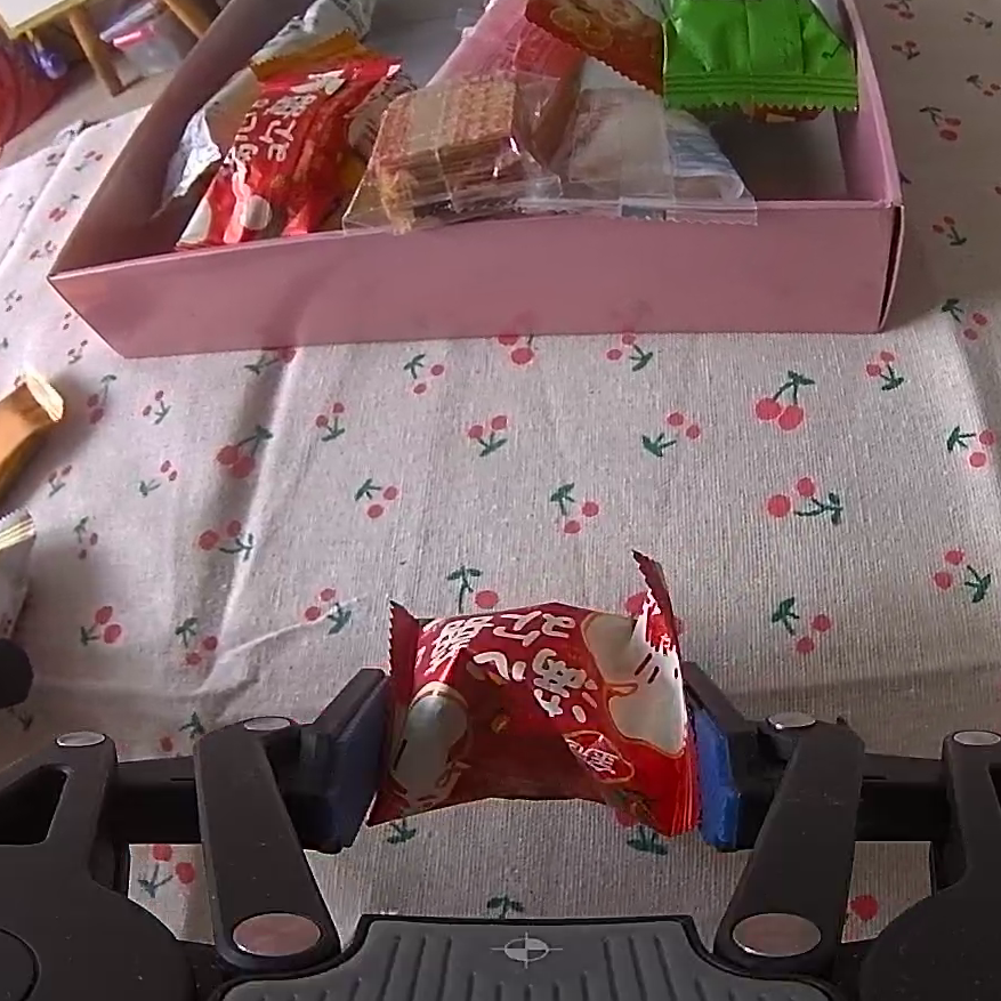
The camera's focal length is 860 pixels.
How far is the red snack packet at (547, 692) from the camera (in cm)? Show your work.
Actual span ≈ 4.3 cm
Opposite edges: (390, 686), (684, 698)
Span in pixels = √((684 - 390)² + (698 - 686)²) = 294 px
Depth = focal length · actual span / span in pixels = 860 · 4.3 / 294 = 12.6 cm
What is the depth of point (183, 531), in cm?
22.7
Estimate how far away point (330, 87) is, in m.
0.239
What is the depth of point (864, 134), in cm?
20.6
